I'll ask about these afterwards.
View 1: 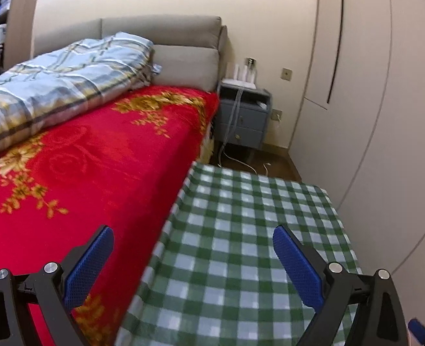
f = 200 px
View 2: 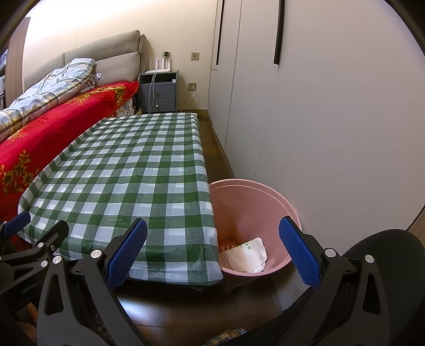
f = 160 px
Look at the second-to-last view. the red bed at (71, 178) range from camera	26.0 cm
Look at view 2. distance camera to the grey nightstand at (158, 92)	120.5 cm
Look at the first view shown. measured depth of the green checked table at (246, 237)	41.0 cm
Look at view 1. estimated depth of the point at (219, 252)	36.5 cm
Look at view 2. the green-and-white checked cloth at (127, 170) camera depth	35.4 cm
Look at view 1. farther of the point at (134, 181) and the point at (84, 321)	the point at (134, 181)
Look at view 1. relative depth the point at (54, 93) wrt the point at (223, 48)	-77.6 cm
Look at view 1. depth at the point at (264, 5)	107.4 cm
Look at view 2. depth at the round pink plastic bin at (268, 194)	39.9 cm
